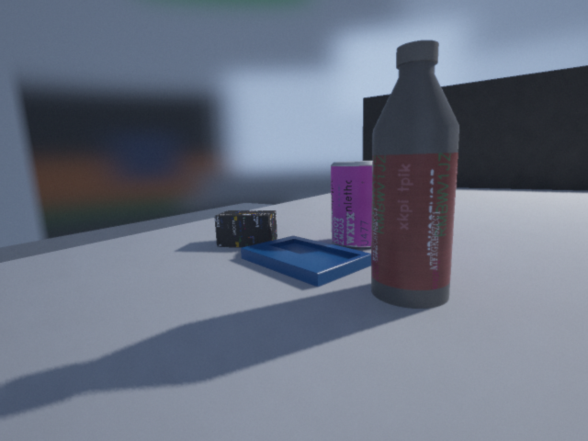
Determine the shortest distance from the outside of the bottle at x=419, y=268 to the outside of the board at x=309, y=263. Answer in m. roughly 0.032 m
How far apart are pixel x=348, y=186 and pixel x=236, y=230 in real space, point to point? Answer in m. roughly 0.159 m
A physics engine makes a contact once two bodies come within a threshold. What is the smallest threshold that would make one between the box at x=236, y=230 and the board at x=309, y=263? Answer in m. roughly 0.011 m
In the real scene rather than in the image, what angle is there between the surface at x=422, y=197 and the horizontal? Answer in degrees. roughly 90 deg
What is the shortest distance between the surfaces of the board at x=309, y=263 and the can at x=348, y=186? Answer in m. roughly 0.029 m
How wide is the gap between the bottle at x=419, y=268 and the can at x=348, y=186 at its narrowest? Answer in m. roughly 0.100 m
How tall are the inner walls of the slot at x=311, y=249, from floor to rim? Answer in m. roughly 0.006 m
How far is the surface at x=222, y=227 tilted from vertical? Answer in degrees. roughly 0 deg
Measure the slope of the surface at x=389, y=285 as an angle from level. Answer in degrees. roughly 89 deg
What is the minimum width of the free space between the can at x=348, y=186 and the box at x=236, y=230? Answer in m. roughly 0.080 m
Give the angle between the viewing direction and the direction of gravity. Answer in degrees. roughly 79 deg
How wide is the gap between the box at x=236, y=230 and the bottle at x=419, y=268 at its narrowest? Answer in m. roughly 0.172 m
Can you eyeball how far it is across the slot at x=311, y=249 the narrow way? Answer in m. roughly 0.042 m
